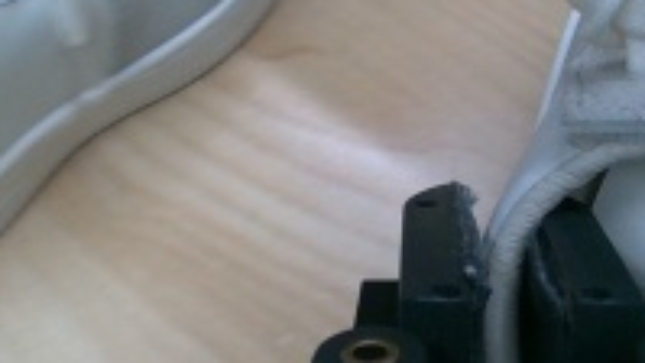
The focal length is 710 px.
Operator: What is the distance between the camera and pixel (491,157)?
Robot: 7.5 inches
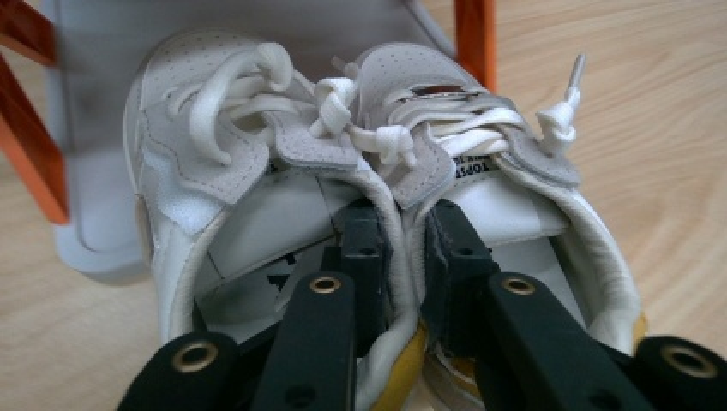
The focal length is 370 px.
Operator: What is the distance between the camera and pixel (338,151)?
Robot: 3.4 inches
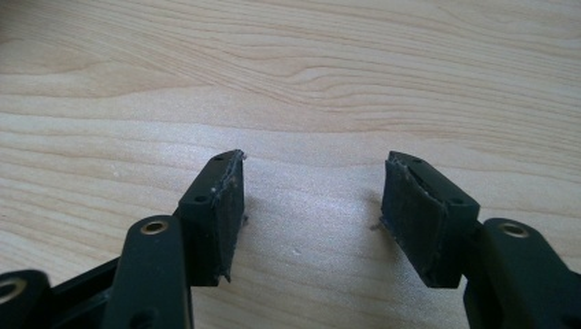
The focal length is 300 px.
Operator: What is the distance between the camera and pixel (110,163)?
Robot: 4.6 inches
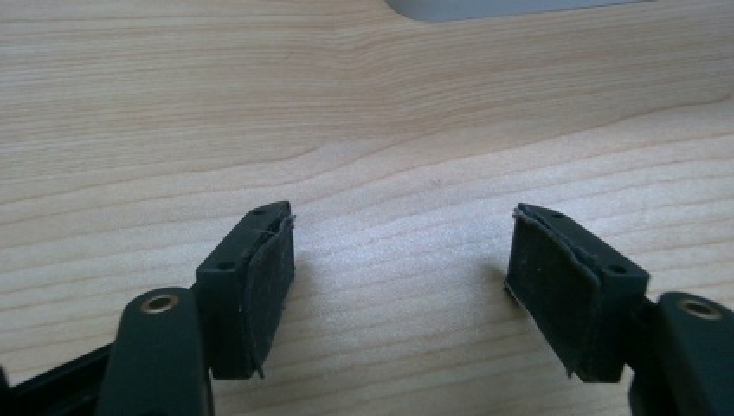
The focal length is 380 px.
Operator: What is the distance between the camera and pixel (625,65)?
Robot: 5.9 inches
